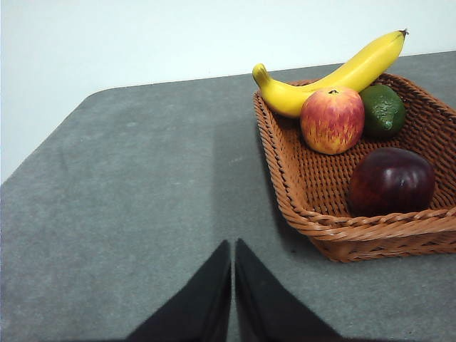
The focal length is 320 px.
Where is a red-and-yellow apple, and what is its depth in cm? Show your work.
Position in the image: (333, 120)
Endpoints: (300, 123), (364, 118)
Size in pixels = sqrt((364 - 300)**2 + (123 - 118)**2) = 64 px
True size ~ 6.7 cm
Depth = focal length * true size / size in pixels = 320 * 6.7 / 64 = 33.5 cm
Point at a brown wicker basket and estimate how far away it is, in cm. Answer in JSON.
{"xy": [285, 172], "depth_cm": 26.0}
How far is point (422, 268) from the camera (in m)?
0.246
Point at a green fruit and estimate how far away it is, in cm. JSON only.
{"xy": [382, 110], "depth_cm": 35.7}
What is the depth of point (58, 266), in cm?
28.1
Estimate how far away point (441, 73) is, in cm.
59.2
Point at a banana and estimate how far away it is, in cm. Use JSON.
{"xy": [336, 73], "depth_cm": 40.2}
